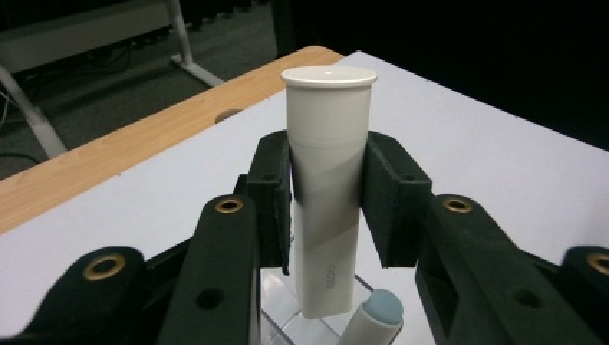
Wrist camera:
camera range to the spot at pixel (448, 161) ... 0.34 m
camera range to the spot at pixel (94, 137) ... 1.27 m
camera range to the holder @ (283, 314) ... 0.23 m
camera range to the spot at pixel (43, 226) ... 0.27 m
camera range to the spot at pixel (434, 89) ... 0.43 m
